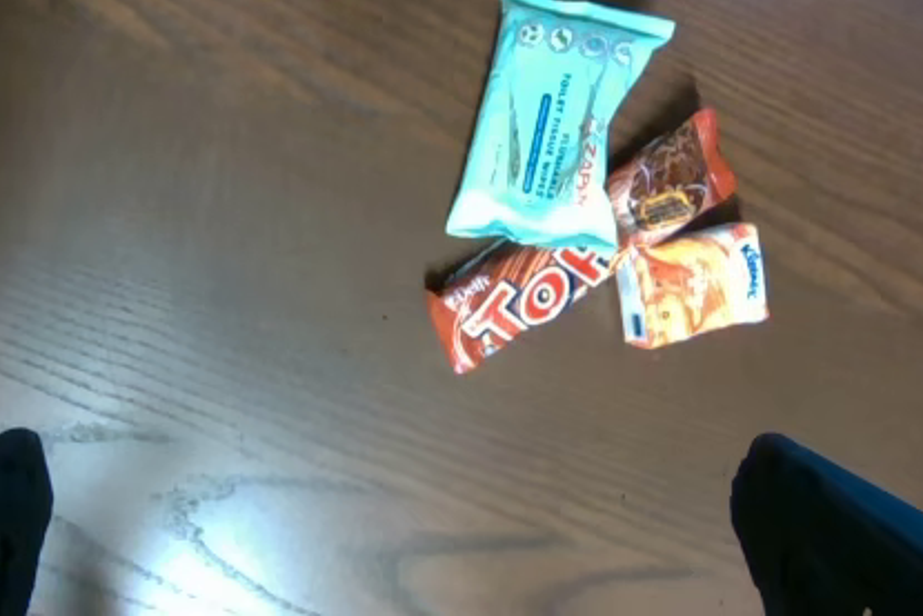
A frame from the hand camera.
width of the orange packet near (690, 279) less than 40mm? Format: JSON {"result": false}
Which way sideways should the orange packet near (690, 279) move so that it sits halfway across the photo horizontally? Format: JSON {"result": "left"}
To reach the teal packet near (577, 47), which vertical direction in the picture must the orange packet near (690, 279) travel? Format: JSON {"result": "up"}
